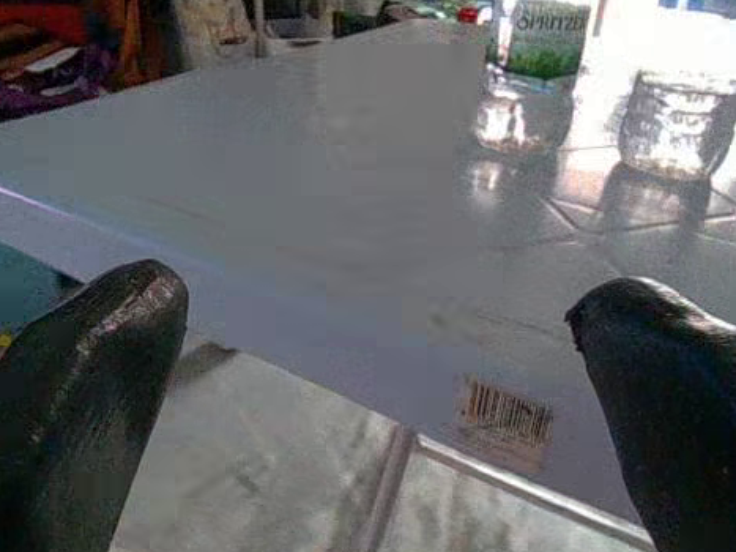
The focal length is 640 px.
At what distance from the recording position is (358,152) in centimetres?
36.1

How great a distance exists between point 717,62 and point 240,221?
0.879 feet

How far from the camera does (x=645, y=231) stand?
0.30 m

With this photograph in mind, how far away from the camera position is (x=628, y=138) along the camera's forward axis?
1.248 ft

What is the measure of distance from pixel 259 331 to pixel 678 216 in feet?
0.67

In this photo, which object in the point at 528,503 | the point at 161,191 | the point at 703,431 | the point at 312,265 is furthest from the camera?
the point at 528,503

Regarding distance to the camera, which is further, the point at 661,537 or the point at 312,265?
the point at 312,265

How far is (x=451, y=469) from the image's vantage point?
3.701ft

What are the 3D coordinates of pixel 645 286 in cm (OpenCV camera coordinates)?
(4.1, 0.1, 9.8)

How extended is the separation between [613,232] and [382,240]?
4.25 inches

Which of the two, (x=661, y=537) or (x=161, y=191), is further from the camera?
(x=161, y=191)

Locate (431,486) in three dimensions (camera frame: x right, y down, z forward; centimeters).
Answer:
(10.5, 35.5, 109.3)

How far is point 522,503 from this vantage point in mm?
1081

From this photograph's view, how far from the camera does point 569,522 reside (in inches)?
41.45

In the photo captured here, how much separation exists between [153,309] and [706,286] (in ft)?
0.73

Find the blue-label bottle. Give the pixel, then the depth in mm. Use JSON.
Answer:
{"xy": [692, 26], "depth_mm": 358}

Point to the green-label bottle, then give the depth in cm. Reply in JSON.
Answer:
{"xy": [539, 38], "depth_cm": 36.3}

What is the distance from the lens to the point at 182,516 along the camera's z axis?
3.310 feet

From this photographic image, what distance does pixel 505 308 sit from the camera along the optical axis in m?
0.22
